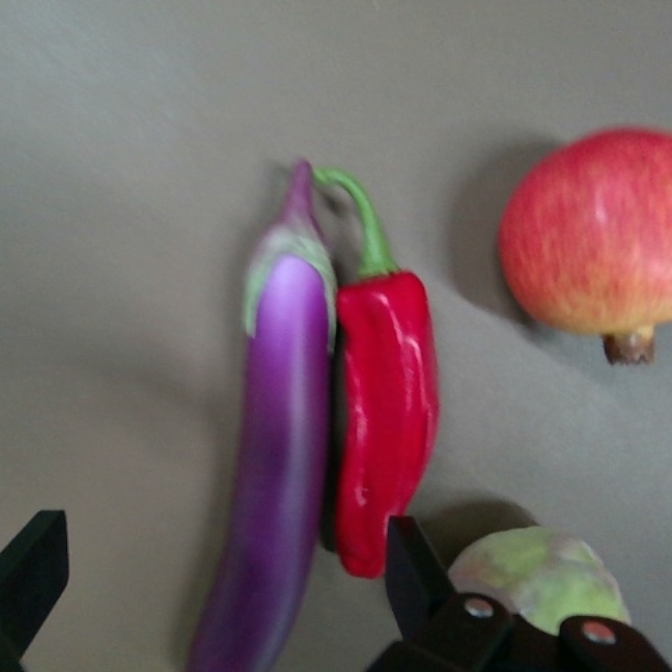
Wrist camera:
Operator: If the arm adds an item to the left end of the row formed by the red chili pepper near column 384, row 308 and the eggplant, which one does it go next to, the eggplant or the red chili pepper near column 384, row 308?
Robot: the eggplant
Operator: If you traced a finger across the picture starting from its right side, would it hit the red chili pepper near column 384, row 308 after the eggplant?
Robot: no
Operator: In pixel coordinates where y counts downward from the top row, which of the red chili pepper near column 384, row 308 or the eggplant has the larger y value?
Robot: the eggplant
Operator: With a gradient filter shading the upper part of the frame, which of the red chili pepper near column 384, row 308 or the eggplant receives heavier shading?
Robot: the red chili pepper
